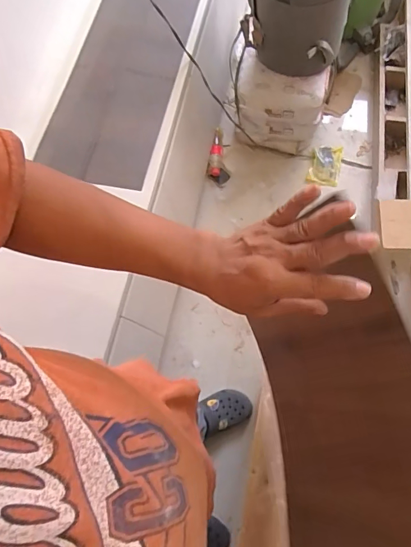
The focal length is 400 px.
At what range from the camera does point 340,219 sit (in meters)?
0.303

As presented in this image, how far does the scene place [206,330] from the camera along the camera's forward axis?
1.318m

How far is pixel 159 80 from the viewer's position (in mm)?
1038

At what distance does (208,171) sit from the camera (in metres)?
1.471

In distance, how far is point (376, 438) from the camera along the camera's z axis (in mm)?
381

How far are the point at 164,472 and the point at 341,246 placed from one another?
8.85 inches

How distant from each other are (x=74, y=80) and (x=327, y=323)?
97.8 centimetres

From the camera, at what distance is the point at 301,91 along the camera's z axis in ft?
3.950

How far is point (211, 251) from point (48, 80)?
39.80 inches

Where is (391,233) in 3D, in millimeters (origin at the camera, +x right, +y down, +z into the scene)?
(268, -59, 531)

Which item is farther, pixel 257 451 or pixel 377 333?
pixel 257 451

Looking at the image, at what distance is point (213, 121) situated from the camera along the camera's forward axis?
142.1 cm

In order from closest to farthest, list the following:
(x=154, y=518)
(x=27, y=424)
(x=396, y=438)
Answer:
1. (x=27, y=424)
2. (x=154, y=518)
3. (x=396, y=438)

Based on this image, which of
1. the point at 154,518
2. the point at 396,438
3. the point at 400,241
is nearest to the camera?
the point at 154,518

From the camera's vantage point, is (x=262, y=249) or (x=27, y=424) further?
(x=262, y=249)

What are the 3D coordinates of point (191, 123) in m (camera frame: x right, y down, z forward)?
(-0.030, -0.535, 1.403)

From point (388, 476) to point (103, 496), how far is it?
0.252m

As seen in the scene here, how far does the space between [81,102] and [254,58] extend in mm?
562

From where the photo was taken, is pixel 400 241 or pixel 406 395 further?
pixel 400 241

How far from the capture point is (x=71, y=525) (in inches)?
10.46

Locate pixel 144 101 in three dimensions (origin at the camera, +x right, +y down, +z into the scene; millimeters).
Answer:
(-141, -451, 1054)

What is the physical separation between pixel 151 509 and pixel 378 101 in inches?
60.44

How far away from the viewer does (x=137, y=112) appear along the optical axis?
1.043 meters
